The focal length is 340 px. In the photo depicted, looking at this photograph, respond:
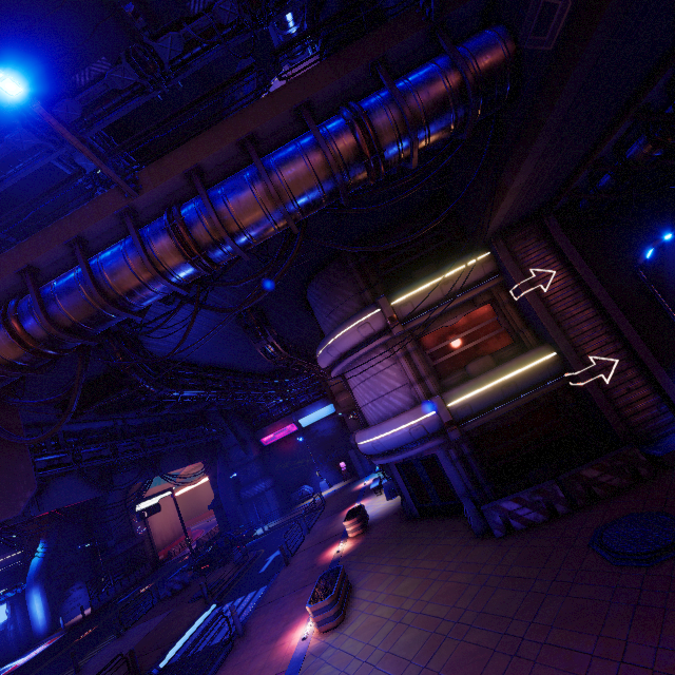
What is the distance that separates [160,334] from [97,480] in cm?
1510

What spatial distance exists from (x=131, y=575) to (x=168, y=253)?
44.5 meters

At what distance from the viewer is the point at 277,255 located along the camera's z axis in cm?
932

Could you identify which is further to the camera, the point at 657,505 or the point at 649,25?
the point at 657,505

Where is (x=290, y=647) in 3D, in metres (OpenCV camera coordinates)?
(-1.47, 9.69, 10.57)

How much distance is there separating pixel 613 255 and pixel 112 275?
16963 mm

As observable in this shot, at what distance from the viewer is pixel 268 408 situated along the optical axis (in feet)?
123

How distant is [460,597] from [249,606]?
37.9 ft

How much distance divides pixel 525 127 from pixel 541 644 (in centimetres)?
1111

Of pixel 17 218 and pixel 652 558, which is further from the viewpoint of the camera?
pixel 17 218

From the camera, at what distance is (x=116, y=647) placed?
18.8 m

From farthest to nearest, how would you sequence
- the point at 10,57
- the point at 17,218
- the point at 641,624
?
1. the point at 17,218
2. the point at 10,57
3. the point at 641,624

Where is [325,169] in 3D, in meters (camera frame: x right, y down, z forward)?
(-0.29, -3.99, 8.00)

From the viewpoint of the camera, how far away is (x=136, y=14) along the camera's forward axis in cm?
1270

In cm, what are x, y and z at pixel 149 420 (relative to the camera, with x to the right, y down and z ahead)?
(-1525, 671, 2734)

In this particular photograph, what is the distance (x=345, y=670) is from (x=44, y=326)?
11358 mm

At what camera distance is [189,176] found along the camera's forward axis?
323 inches

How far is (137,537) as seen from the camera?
1623 inches

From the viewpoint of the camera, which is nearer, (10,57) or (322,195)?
(322,195)

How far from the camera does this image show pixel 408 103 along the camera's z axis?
7.70 m

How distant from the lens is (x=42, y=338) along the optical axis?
877cm

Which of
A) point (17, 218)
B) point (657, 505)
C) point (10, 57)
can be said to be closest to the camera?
point (657, 505)

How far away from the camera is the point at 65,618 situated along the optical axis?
33.6m
